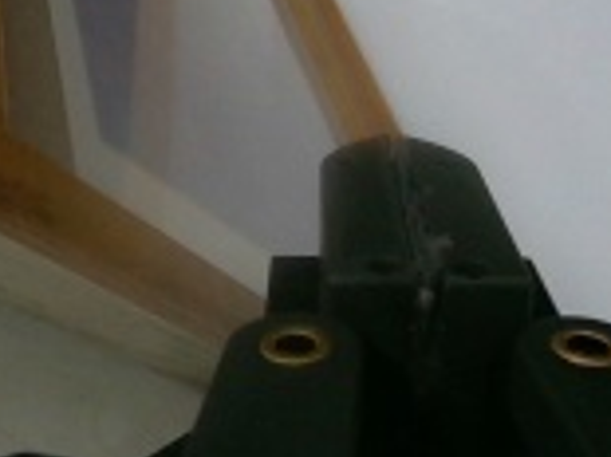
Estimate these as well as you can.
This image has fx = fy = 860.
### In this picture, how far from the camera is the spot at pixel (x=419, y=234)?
Approximately 3.5in.

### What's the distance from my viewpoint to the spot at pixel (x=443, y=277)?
Approximately 3.1in.

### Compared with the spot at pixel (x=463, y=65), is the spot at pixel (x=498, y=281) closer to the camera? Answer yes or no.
Yes.

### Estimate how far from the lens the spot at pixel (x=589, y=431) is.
Approximately 2.5in.

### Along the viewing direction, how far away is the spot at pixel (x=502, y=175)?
Approximately 10.8in.

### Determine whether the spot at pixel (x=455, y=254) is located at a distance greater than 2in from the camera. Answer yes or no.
Yes.

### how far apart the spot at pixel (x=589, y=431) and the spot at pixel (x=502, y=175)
Approximately 8.6in.

